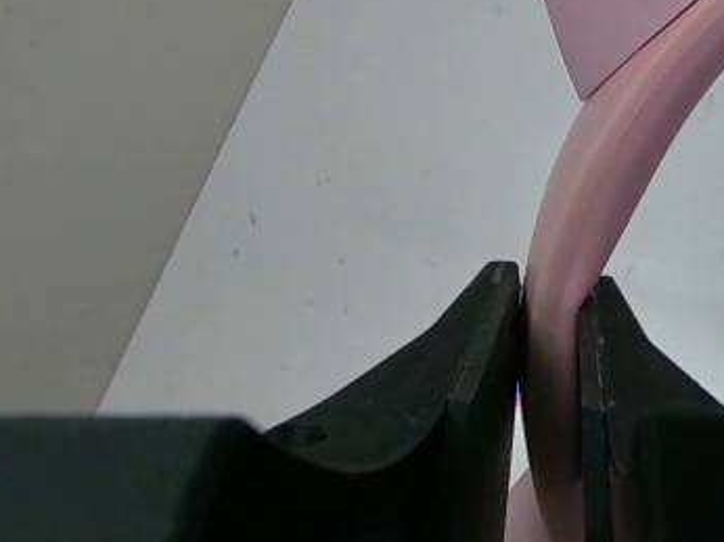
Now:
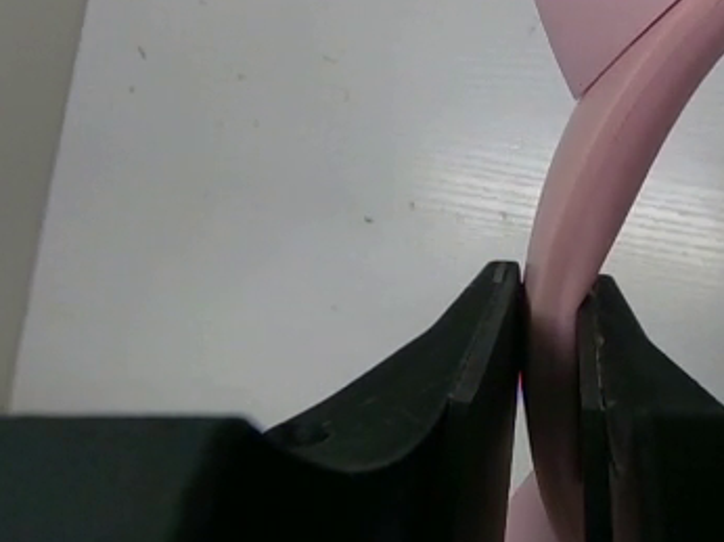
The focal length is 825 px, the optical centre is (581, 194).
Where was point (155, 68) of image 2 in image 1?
[263, 232]
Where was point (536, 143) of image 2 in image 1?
hidden
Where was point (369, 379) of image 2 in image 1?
on the gripper
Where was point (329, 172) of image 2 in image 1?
hidden
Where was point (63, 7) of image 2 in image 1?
[194, 161]
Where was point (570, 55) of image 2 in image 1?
moved
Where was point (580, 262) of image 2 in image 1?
moved
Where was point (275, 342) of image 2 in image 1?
hidden
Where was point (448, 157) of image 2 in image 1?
hidden
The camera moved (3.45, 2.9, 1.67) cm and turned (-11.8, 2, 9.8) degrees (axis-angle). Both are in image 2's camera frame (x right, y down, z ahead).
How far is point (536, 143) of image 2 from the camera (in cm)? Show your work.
Match in image 1: hidden, so can't triangulate
Depth by eye ≈ 41.6 cm
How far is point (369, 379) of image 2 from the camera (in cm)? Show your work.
Match in image 1: it moves with the camera, so can't triangulate
Depth by eye ≈ 9.4 cm
